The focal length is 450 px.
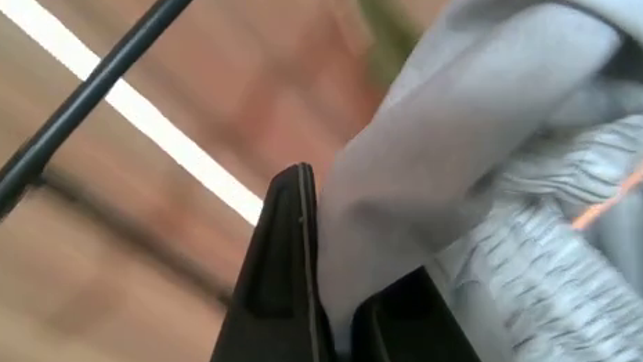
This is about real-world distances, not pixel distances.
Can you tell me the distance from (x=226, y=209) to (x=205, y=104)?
18.7 cm

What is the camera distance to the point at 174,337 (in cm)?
80.8

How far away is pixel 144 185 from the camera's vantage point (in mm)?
665

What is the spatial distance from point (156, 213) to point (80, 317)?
0.215 m

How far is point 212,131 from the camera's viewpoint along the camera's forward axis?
0.695m

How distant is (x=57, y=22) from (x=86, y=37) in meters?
0.040

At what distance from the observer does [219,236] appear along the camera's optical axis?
0.772 meters

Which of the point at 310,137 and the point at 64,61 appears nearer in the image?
the point at 64,61

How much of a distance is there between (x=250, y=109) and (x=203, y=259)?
0.273 metres

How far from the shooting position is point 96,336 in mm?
723

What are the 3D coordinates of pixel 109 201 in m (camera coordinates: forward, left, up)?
(0.647, 0.316, -0.030)

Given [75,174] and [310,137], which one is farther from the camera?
[310,137]

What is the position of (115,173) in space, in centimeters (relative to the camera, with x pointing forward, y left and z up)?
(63.4, 30.0, 1.1)

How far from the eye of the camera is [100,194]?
63.6 cm

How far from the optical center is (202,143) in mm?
692

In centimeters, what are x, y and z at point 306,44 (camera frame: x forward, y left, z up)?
(73.9, 2.6, 22.1)

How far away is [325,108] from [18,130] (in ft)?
1.554

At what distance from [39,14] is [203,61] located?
21.4cm

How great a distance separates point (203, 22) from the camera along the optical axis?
62.9cm

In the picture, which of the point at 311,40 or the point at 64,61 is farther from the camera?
the point at 311,40

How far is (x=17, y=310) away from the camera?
633mm
